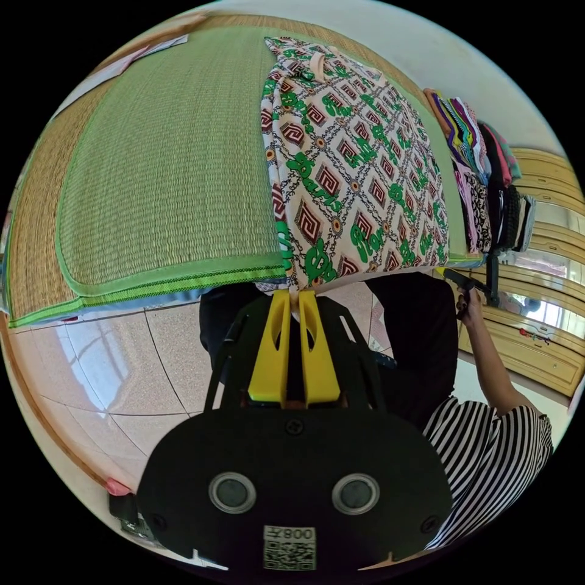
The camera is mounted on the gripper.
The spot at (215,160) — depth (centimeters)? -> 18.7
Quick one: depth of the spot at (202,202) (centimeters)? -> 19.4
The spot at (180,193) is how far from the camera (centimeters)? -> 17.9
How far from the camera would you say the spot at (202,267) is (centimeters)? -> 21.3
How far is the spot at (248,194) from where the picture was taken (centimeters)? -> 21.6
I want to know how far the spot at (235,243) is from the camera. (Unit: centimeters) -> 22.0
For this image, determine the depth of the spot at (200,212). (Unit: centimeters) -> 19.6
